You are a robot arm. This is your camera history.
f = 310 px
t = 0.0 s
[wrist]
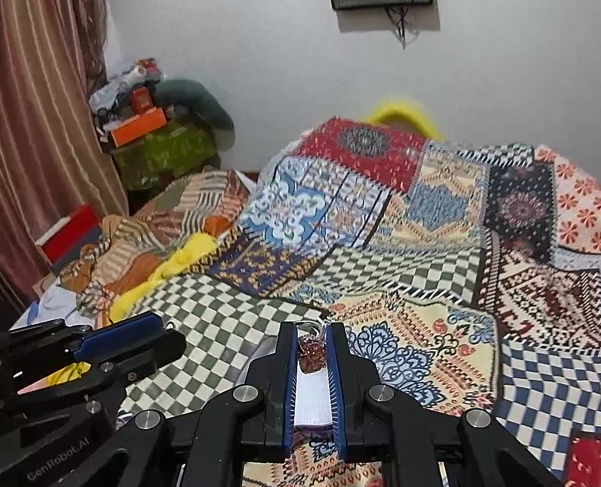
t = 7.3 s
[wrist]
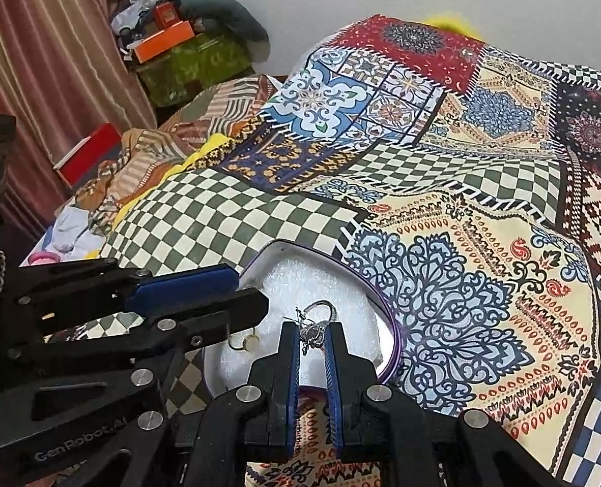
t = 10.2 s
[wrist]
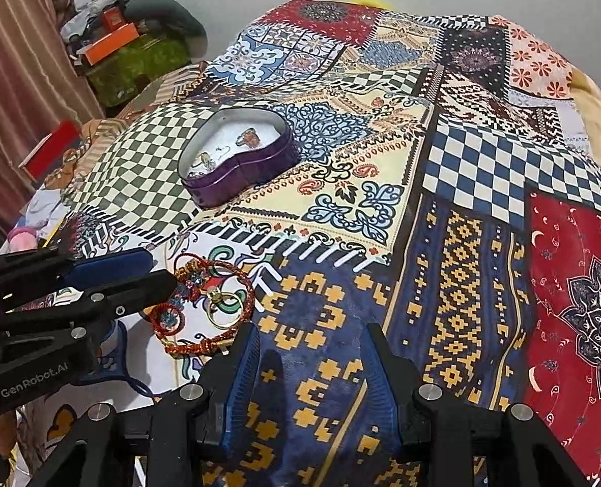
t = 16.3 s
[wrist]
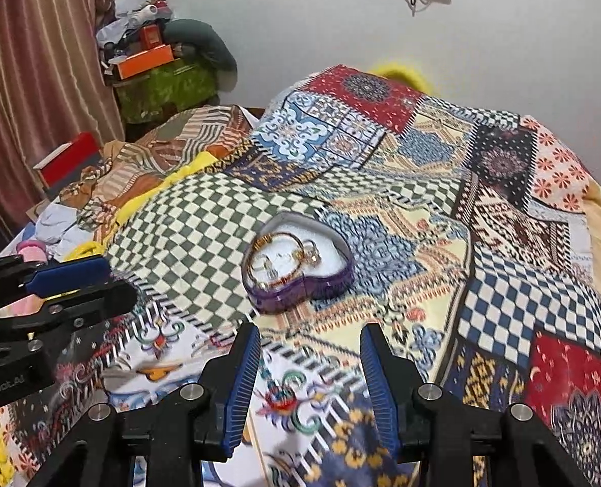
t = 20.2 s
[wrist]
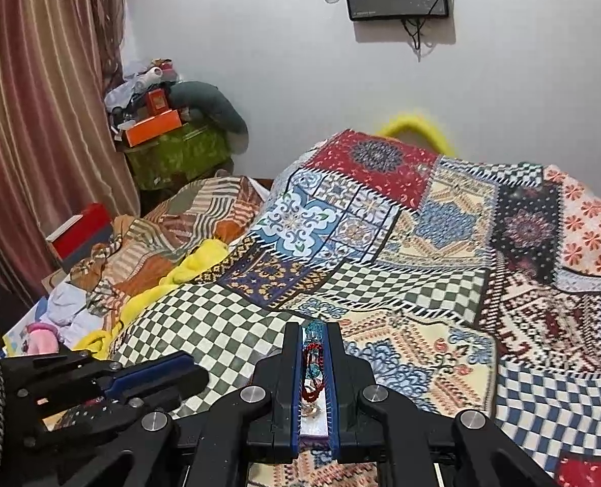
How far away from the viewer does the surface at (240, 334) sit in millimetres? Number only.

319

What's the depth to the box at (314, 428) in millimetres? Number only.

213

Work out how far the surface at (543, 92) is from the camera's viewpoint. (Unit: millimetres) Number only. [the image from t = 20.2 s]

834

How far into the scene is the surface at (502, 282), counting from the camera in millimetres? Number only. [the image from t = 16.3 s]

254

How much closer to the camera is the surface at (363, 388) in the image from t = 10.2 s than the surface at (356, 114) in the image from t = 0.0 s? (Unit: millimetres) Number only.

1199

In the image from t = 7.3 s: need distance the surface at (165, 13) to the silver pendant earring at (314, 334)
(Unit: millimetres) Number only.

1505

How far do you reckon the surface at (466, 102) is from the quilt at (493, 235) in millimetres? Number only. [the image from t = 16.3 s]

1120

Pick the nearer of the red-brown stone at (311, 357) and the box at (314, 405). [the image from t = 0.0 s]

red-brown stone

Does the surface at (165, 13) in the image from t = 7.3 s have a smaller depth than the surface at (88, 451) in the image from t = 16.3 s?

No

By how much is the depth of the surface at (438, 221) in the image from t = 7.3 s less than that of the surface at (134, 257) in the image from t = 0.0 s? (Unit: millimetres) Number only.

595

